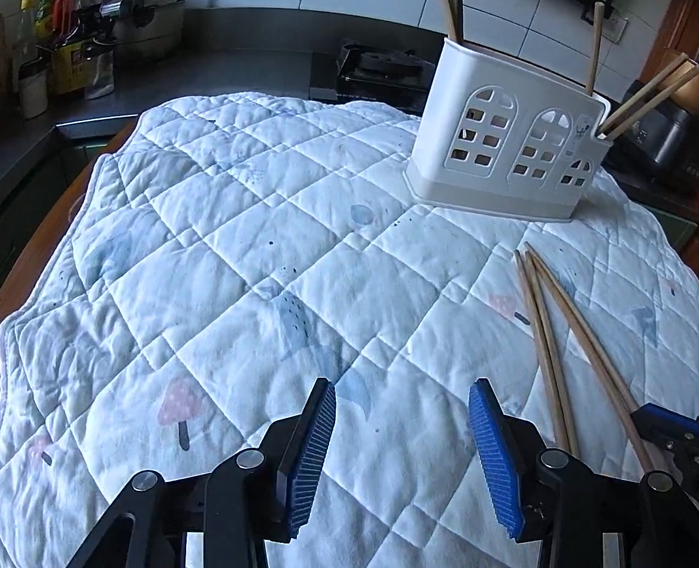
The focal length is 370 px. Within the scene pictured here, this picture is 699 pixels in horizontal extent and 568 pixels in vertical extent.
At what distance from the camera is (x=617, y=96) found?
3.113 feet

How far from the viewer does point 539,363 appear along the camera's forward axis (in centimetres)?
21.0

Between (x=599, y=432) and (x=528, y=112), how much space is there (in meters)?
0.248

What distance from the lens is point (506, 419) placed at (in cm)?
9.0

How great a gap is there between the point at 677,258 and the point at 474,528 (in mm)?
495

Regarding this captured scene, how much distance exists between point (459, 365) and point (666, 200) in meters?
0.892

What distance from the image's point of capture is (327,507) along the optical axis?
13.8 cm

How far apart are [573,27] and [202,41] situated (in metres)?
1.095

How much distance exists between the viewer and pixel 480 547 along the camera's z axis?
12.8cm

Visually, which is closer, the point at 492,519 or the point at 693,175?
the point at 492,519

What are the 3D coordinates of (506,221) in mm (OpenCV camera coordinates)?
(146, -60, 322)

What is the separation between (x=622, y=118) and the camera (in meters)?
0.248

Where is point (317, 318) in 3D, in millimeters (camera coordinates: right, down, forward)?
(-19, 19, 213)

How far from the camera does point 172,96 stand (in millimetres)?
514

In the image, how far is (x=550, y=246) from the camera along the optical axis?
309 mm

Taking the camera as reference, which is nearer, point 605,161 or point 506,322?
point 506,322

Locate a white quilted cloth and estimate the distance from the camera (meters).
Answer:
(230,267), 0.231 meters

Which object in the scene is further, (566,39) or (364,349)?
(566,39)

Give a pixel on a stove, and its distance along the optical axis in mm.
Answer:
(380, 69), 661 mm
